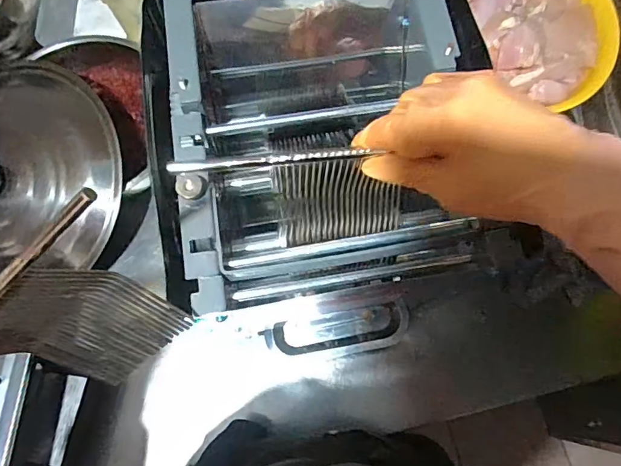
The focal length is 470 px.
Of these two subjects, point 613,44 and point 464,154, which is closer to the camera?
point 464,154

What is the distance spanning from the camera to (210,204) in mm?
355

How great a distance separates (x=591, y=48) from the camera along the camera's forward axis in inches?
25.30

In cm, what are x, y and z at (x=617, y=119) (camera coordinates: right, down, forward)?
(47.9, -17.6, 71.7)

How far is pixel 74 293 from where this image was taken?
0.891 ft

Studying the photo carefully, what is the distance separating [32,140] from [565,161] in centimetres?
60.5

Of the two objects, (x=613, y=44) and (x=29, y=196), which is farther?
(x=613, y=44)

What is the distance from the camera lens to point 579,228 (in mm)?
234

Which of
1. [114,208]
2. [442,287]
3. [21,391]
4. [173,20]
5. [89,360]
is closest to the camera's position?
[89,360]

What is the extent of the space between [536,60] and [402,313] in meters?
0.374

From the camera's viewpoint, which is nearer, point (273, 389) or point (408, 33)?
point (408, 33)

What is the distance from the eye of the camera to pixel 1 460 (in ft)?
1.605

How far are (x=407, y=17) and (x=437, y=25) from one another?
0.053m

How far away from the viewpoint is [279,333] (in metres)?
0.614

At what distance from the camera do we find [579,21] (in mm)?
654

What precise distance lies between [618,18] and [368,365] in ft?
1.997

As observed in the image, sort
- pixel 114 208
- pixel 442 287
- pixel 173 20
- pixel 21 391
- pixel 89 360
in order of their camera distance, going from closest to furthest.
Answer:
pixel 89 360
pixel 173 20
pixel 21 391
pixel 114 208
pixel 442 287

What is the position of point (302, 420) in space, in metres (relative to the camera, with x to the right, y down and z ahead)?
(-0.009, 0.234, 0.591)

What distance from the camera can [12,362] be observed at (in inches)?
20.15

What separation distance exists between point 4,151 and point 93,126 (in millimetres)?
130

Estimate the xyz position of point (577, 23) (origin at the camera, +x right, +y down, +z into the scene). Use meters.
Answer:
(0.379, -0.296, 0.652)

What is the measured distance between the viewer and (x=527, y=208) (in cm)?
23.8

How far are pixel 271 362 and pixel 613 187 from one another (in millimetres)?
471
